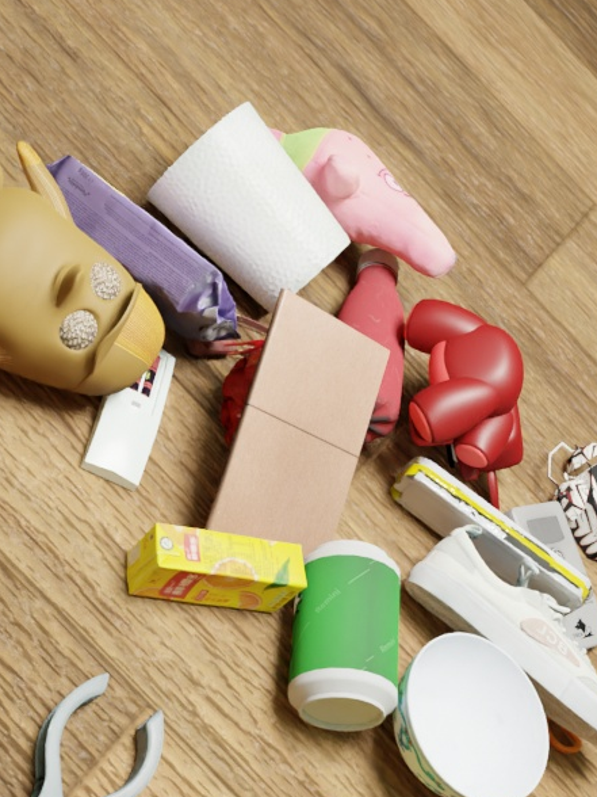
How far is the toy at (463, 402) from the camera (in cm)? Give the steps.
Edge pixels: (421, 301), (495, 506)
Actual size ≈ 21.1 cm
Size in the image = √((495 − 421)² + (506 − 301)²) = 218 px
Focal length ≈ 1240 px
Depth = focal length × actual size / size in the image = 1240 × 21.1 / 218 = 120.0 cm
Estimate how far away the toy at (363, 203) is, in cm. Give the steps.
Edge pixels: (305, 130), (433, 276)
Actual size ≈ 19.6 cm
Size in the image = √((433 − 305)² + (276 − 130)²) = 194 px
Depth = focal length × actual size / size in the image = 1240 × 19.6 / 194 = 125.3 cm
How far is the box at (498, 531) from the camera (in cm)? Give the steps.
Edge pixels: (401, 471), (581, 606)
Actual size ≈ 21.1 cm
Size in the image = √((581 − 401)² + (606 − 471)²) = 225 px
Depth = focal length × actual size / size in the image = 1240 × 21.1 / 225 = 116.3 cm
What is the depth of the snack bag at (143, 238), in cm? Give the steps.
Edge pixels: (66, 156), (228, 338)
Actual size ≈ 21.0 cm
Size in the image = √((228 − 66)² + (338 − 156)²) = 244 px
Depth = focal length × actual size / size in the image = 1240 × 21.0 / 244 = 106.7 cm
